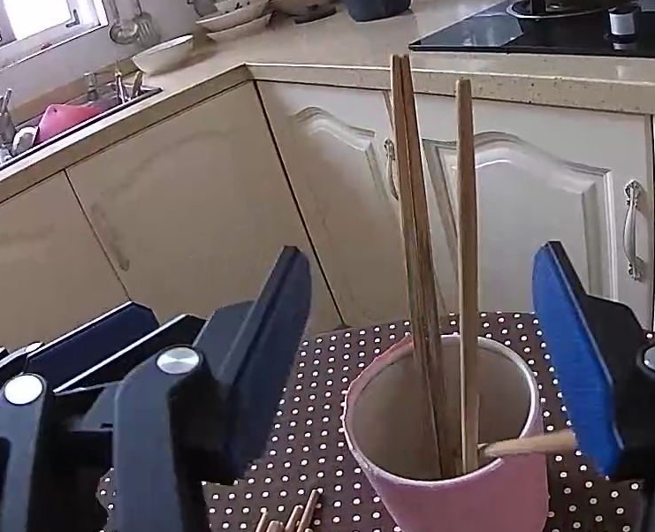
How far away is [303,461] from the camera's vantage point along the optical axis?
1.079 ft

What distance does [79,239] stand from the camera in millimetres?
892

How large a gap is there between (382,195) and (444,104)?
0.270 metres

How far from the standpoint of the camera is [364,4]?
98.5cm

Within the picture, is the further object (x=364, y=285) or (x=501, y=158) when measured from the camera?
(x=364, y=285)

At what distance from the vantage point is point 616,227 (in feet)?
1.836

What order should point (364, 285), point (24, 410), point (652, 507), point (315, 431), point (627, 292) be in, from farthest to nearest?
point (364, 285), point (627, 292), point (315, 431), point (24, 410), point (652, 507)

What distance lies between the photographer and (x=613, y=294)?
2.051ft

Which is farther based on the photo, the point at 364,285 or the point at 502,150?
the point at 364,285

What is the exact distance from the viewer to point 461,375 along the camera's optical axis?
232mm

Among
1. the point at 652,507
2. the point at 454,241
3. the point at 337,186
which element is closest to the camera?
the point at 652,507

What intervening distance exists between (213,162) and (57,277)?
0.369 m

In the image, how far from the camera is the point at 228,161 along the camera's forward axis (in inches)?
40.35

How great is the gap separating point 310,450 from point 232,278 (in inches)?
31.72

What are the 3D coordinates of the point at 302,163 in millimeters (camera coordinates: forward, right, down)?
(1036, -48, -195)

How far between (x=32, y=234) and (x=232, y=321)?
34.61 inches

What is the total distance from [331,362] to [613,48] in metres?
0.439

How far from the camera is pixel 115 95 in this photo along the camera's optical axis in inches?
44.14

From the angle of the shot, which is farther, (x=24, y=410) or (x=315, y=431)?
(x=315, y=431)

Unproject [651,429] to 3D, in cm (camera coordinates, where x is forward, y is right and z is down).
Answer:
(6.7, 4.4, 2.7)

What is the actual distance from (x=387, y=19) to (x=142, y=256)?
656 millimetres

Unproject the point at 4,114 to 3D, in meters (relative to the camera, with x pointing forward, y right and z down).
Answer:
(1.058, -0.747, -0.283)

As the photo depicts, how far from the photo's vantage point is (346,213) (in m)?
1.025
